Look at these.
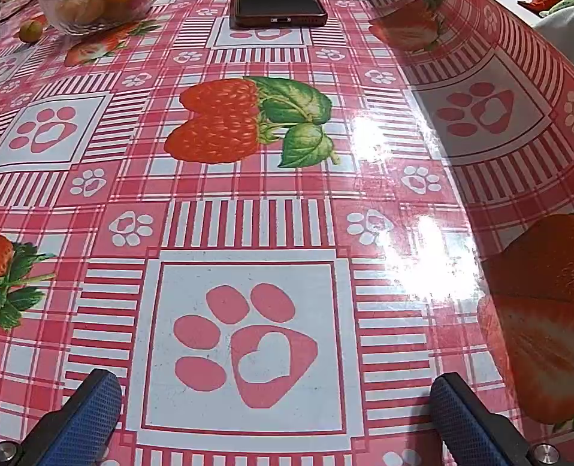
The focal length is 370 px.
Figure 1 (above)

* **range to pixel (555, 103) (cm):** 13
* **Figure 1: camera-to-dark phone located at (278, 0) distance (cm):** 28
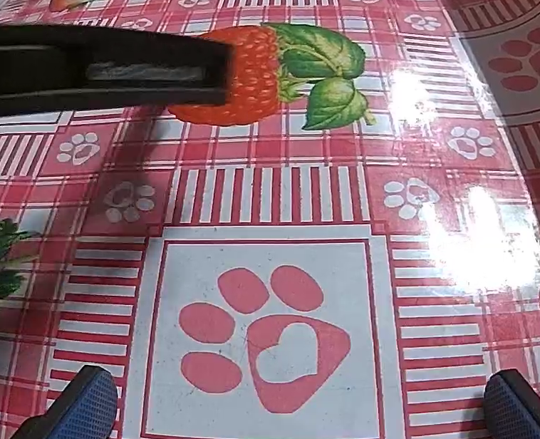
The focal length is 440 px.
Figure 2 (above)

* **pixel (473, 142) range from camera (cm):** 15
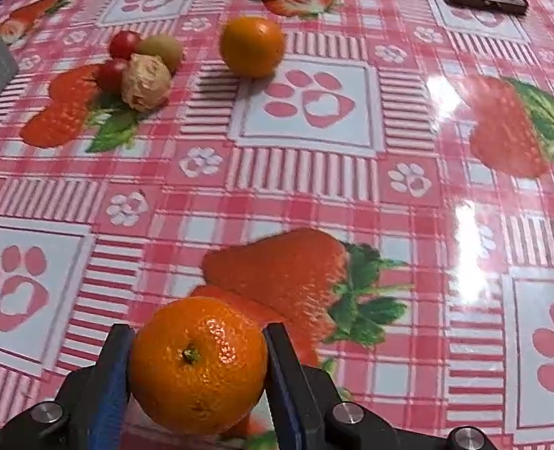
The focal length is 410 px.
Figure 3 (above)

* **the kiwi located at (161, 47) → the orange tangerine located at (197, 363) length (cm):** 18
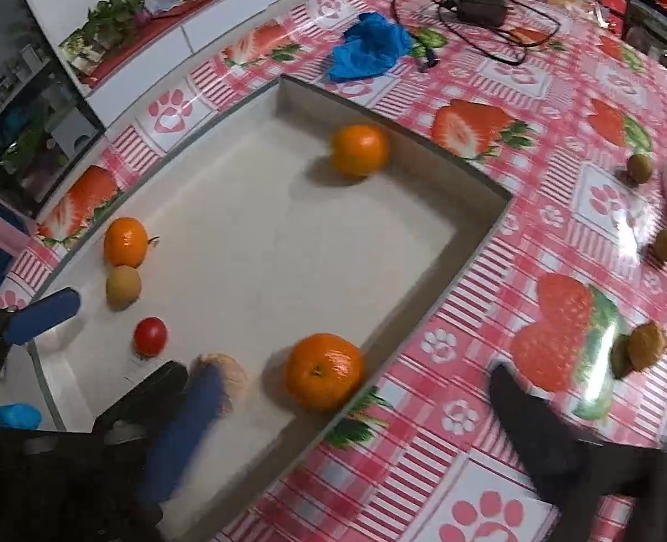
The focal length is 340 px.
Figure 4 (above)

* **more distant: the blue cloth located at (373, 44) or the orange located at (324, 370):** blue cloth
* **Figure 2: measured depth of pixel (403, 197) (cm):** 14
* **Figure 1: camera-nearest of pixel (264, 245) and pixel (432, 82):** pixel (264, 245)
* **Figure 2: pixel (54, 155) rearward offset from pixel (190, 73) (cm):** 6
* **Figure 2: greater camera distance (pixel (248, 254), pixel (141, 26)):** pixel (141, 26)
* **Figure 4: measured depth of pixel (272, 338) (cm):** 18
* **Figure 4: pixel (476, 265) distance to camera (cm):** 19
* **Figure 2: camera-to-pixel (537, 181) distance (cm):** 14
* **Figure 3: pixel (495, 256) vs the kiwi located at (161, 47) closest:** pixel (495, 256)
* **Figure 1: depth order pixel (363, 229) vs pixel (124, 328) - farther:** pixel (363, 229)
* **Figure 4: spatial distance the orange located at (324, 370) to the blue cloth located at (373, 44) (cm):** 31
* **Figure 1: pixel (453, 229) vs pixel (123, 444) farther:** pixel (453, 229)
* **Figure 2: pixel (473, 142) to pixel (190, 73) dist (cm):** 11
